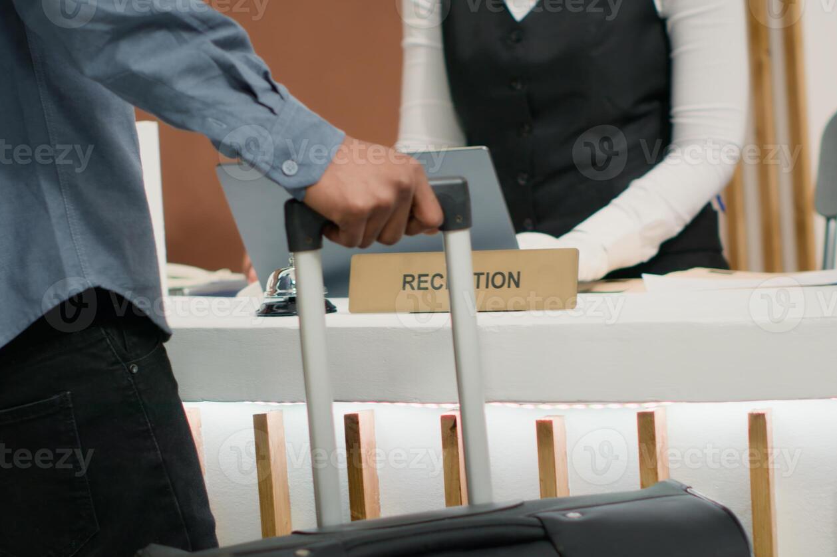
**Question:** Would you say the spot at pixel (443, 24) or the spot at pixel (22, 229) is farther from the camera?
(A) the spot at pixel (22, 229) (B) the spot at pixel (443, 24)
**Answer:** (B)

**Question:** Looking at this photo, is the silver service bell at (285, 294) farther from the camera than the telescoping luggage handle at (460, 334)?
(A) Yes (B) No
**Answer:** (A)

**Question:** What's the camera depth reading for the suitcase handle grip at (442, 542)?
(A) 1.90 metres (B) 1.10 metres
**Answer:** (B)

**Question:** What depth would a depth sensor at the camera report for the spot at pixel (196, 516)?
(A) 0.61 metres (B) 1.25 metres
**Answer:** (B)

